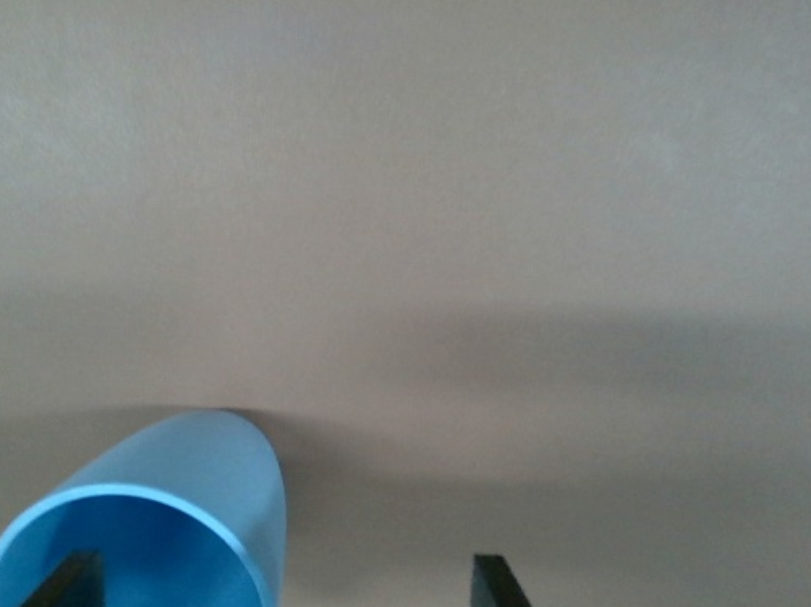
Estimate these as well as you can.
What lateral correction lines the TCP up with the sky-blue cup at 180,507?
2.8 centimeters to the left

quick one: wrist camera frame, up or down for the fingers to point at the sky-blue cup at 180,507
up

